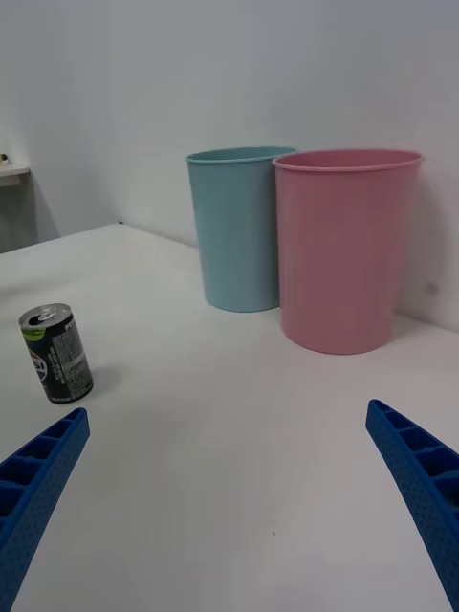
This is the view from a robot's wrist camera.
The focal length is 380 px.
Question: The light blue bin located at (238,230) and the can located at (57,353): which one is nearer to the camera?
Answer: the can

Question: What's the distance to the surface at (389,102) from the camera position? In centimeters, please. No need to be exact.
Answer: 46 centimeters

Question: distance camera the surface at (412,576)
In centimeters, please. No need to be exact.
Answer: 25 centimeters

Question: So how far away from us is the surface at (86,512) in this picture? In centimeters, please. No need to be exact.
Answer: 30 centimeters

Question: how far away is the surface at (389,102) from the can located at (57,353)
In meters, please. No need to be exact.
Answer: 0.49 meters

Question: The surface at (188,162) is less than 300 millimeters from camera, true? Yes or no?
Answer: no

